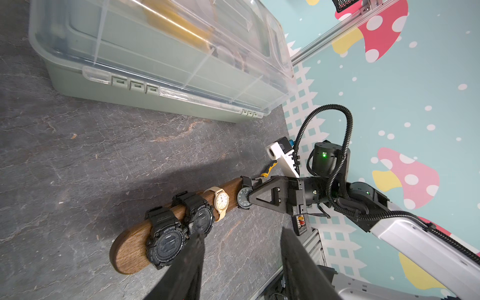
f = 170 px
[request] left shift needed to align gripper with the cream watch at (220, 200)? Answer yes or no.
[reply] Yes
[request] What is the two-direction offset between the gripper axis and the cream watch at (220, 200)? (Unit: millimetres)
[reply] Go 39 millimetres left and 134 millimetres down.
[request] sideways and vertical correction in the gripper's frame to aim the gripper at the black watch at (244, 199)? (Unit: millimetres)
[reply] Move 4 millimetres right and 162 millimetres down.
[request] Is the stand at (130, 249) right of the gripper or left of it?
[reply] Left, no doubt.
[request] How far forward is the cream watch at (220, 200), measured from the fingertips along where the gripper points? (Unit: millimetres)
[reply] Still 169 millimetres.
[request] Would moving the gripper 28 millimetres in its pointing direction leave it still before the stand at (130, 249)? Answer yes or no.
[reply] Yes
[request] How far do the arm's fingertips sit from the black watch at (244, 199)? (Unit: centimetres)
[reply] About 25.9 centimetres.
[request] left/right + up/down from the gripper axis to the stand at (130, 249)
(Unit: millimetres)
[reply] You'd move 134 millimetres left and 107 millimetres down.
